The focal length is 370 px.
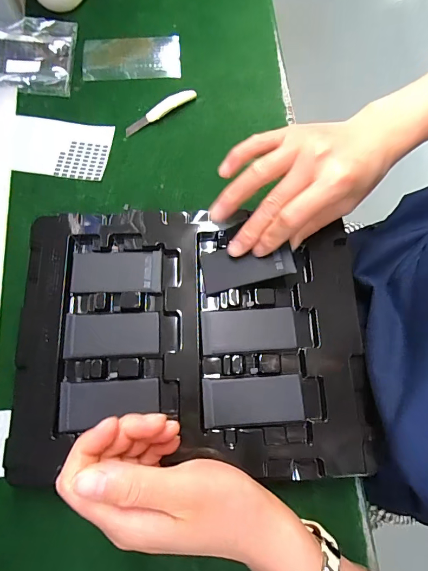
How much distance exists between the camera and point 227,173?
29.8 centimetres

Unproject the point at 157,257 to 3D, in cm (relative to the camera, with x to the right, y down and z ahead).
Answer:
(-4.9, -2.4, 32.3)

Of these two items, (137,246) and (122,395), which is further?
(137,246)

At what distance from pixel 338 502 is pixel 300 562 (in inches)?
3.85

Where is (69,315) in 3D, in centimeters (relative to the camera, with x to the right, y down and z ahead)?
(-12.0, 2.5, 30.8)

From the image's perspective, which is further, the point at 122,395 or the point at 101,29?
the point at 101,29

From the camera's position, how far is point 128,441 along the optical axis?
22.7 cm

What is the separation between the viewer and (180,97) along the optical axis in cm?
40.2

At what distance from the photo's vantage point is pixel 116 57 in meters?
0.431

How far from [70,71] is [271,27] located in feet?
0.779

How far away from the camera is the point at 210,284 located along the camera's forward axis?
1.042 ft

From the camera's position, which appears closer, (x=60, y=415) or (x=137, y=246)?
(x=60, y=415)

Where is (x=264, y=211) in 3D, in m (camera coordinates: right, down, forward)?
(0.039, -0.057, 0.292)

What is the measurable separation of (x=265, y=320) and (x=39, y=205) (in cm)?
25.3

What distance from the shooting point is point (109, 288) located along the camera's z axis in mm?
315

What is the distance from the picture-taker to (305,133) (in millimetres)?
291

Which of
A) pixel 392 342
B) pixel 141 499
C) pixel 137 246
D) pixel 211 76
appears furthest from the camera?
pixel 211 76

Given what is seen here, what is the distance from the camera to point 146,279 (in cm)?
31.8

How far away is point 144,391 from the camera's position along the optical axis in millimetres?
290

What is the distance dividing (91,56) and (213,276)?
0.313m

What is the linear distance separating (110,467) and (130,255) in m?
0.181

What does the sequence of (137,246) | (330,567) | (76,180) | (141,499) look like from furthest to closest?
(76,180) → (137,246) → (330,567) → (141,499)

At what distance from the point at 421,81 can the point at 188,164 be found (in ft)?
0.737
